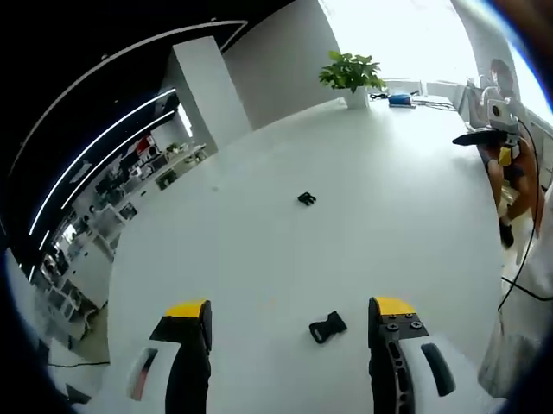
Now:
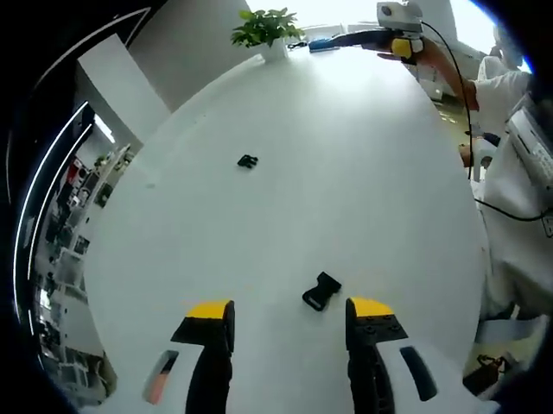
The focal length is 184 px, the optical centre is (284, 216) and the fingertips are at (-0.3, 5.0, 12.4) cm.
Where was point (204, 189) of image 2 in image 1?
[260, 210]
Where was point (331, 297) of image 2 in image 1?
[334, 334]
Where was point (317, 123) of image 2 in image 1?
[378, 179]
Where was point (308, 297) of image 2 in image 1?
[314, 329]
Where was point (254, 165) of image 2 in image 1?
[311, 203]
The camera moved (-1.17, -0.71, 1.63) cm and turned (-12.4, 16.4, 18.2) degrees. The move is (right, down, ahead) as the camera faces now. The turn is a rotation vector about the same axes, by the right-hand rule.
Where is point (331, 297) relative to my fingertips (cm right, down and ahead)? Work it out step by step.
Same point in image 1: (334, 334)
Lens distortion: too large to triangulate
Depth ≈ 13.4 cm
Right of the camera ≈ 3.7 cm
Down from the camera ≈ 6.4 cm
From the fingertips = (right, down, depth) − fingertips = (3.7, 6.4, 13.4) − (-0.3, 5.0, 12.4) = (4.0, 1.4, 1.0) cm
Between the fingers? maybe
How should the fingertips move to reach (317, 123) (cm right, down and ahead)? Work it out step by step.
Same point in image 1: (378, 179)
Lens distortion: too large to triangulate
Depth ≈ 25.3 cm
Right of the camera ≈ 5.0 cm
Down from the camera ≈ -14.3 cm
From the fingertips = (right, down, depth) − fingertips = (5.0, -14.3, 25.3) − (-0.3, 5.0, 12.4) = (5.3, -19.3, 12.9) cm
Between the fingers? no
